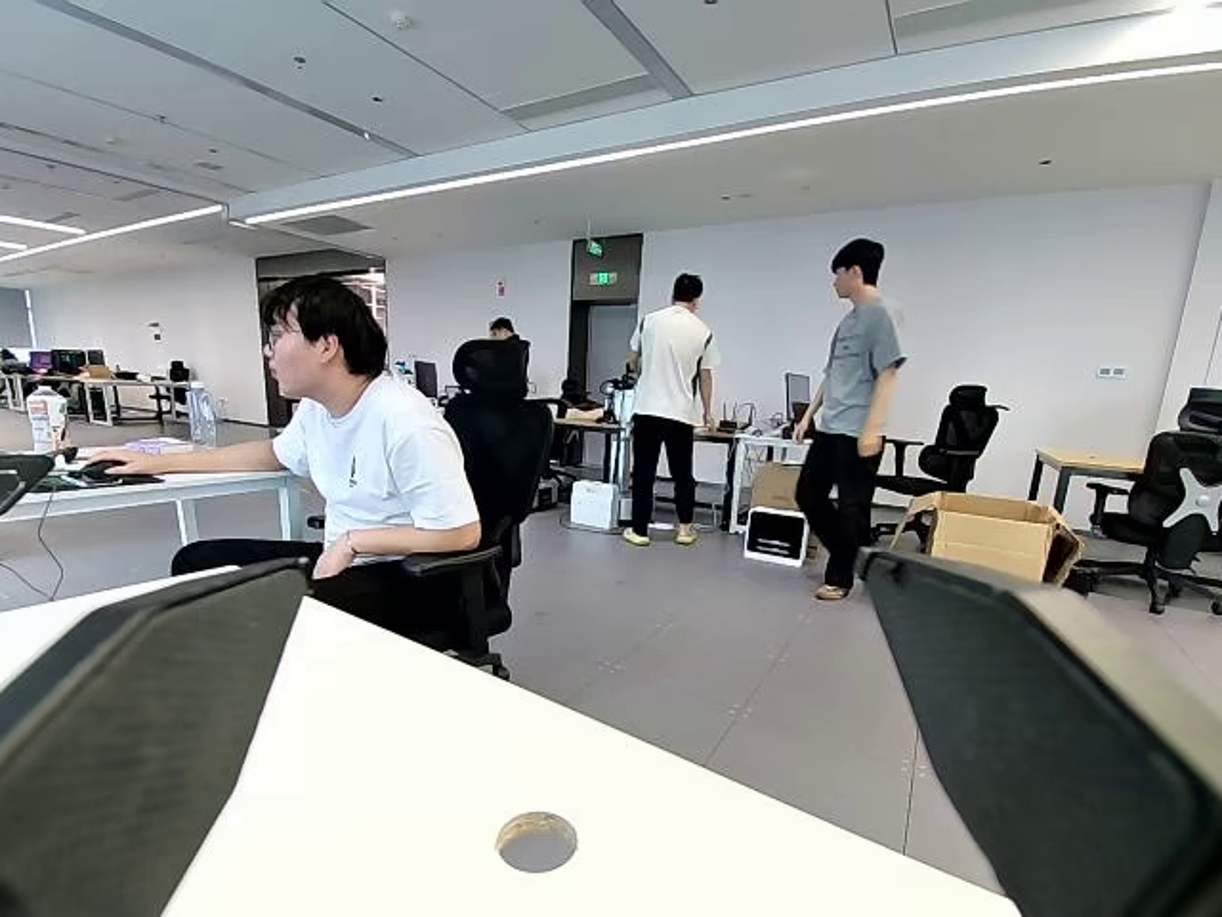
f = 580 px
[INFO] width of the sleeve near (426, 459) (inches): 4.9
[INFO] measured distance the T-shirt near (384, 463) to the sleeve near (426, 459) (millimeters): 87
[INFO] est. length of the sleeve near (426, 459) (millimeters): 197
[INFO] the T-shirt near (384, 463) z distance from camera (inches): 44.0
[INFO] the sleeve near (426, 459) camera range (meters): 1.102
